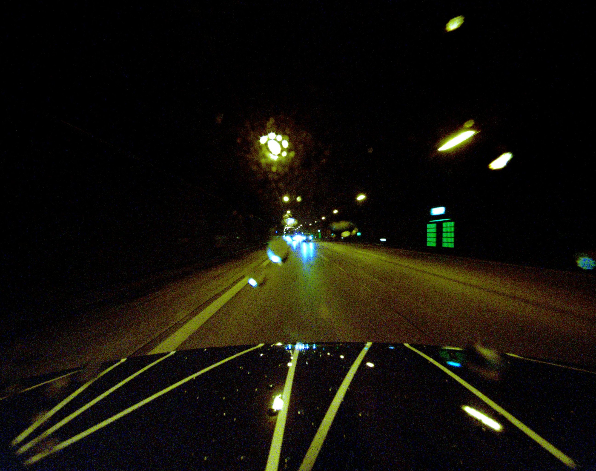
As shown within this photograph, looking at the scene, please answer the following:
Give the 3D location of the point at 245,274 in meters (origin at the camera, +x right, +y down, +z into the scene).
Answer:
(-2.41, 1.63, 9.38)

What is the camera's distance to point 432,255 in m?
13.5

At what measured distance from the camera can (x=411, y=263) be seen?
10509mm

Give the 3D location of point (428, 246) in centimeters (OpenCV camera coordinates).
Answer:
(1034, 67, 1674)

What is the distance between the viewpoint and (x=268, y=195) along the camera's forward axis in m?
18.1

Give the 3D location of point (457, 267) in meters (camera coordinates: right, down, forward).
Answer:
(6.75, 1.27, 8.93)

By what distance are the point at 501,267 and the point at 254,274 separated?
10352 mm

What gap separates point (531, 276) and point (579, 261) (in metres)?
2.80

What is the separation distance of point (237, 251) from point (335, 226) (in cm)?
3715

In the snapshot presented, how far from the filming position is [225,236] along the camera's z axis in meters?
16.0

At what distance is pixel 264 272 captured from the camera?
9.60 meters

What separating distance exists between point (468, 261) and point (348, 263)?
5848mm

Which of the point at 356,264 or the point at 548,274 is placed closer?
the point at 548,274

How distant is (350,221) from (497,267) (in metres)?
31.3

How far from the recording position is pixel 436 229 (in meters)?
16.0

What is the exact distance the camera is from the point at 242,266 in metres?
11.6

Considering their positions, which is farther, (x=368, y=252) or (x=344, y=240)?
(x=344, y=240)

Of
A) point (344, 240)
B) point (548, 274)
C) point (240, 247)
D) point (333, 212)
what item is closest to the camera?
point (548, 274)

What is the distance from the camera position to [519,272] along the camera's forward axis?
759 centimetres

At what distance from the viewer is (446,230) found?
14770 mm

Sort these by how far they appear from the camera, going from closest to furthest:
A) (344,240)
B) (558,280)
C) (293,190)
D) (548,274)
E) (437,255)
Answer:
(558,280)
(548,274)
(437,255)
(293,190)
(344,240)

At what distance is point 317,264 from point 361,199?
11253 millimetres

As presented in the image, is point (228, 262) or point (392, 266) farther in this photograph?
point (228, 262)
